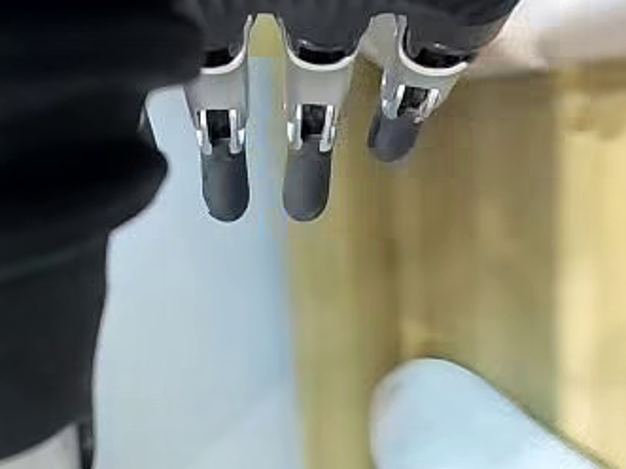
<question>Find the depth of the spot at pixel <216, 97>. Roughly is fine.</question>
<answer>13 centimeters</answer>
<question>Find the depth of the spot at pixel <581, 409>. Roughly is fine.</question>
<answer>23 centimeters</answer>
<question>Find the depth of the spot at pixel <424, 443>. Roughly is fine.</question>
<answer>27 centimeters</answer>
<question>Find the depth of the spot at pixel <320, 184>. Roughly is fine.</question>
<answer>18 centimeters</answer>
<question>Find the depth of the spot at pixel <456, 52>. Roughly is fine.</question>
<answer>11 centimeters</answer>
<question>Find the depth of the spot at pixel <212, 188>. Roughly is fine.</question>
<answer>15 centimeters</answer>
